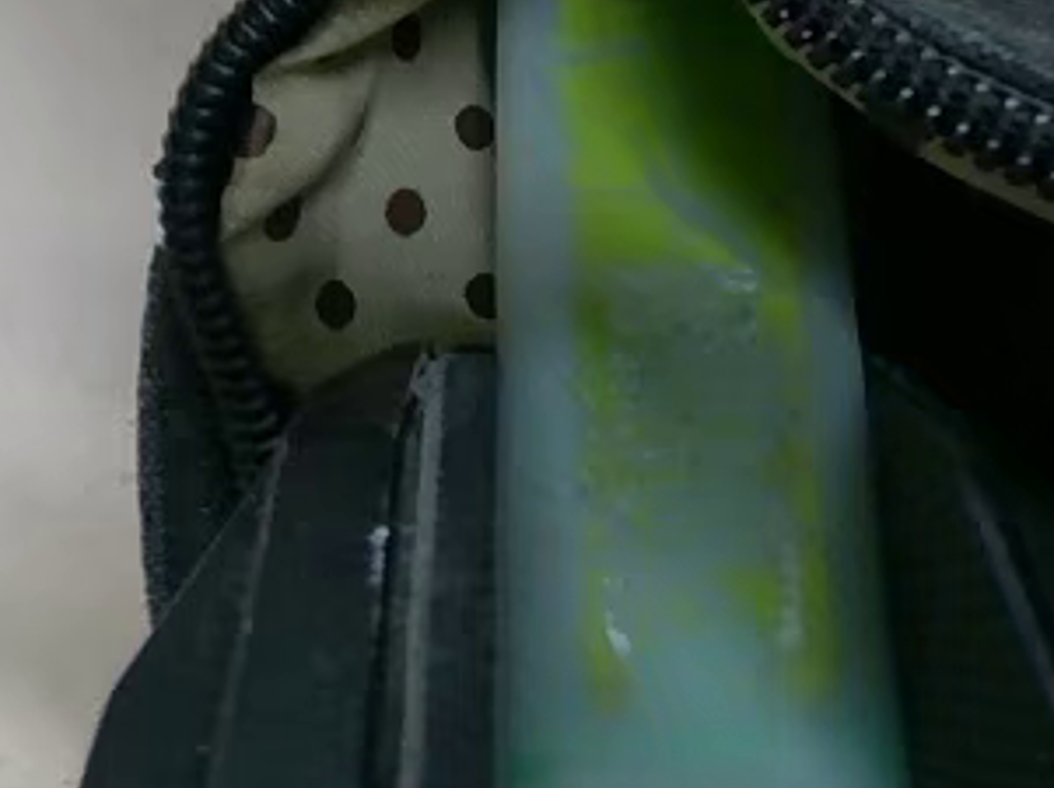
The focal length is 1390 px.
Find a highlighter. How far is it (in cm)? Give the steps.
Position in the image: (674, 418)
Edge pixels: (500, 491), (867, 476)
Size in pixels = √((867 − 500)² + (491 − 476)²) = 367 px
True size ≈ 2.1 cm
Depth = focal length × true size / size in pixels = 1390 × 2.1 / 367 = 8.0 cm
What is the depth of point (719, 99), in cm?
8.7
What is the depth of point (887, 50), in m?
0.07
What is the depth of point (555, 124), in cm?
8.7
